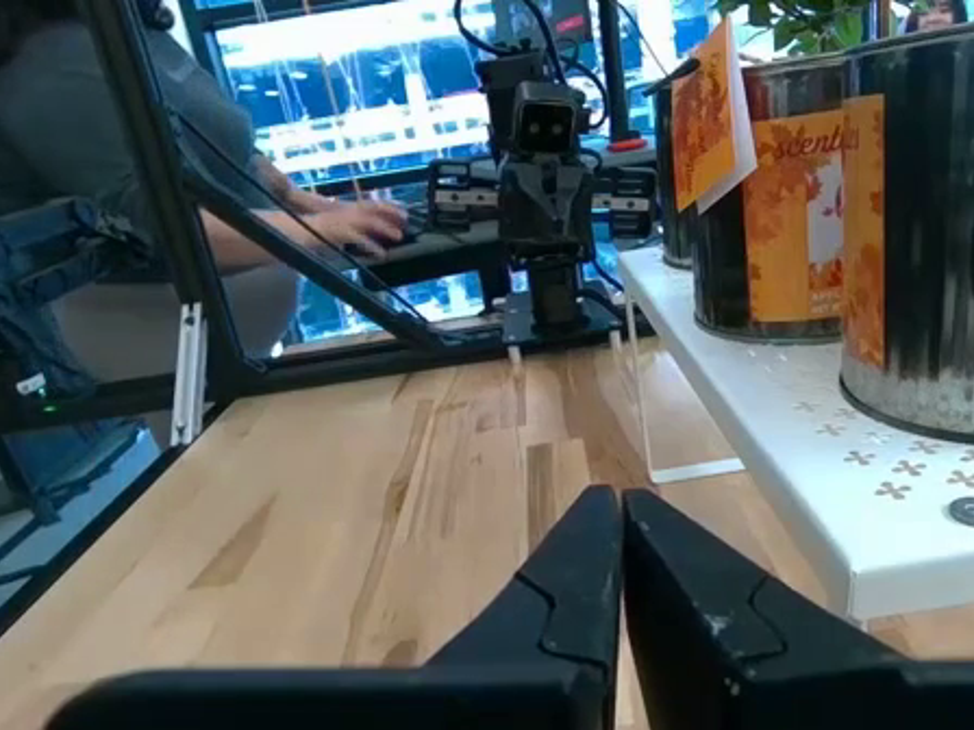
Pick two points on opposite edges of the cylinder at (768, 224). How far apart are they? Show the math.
Physical size ~ 8.9 cm
Opposite edges: (767, 339), (770, 63)
Size in pixels = sqrt((770 - 767)**2 + (339 - 63)**2) = 276 px
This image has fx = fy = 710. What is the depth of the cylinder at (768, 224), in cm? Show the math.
Depth = focal length * physical size / size in pixels = 710 * 8.9 / 276 = 22.9 cm
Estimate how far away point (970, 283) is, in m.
0.156
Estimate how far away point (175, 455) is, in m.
0.641
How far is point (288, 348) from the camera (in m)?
0.867
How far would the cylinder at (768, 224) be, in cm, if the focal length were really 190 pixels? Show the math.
Depth = focal length * physical size / size in pixels = 190 * 8.9 / 276 = 6.1 cm
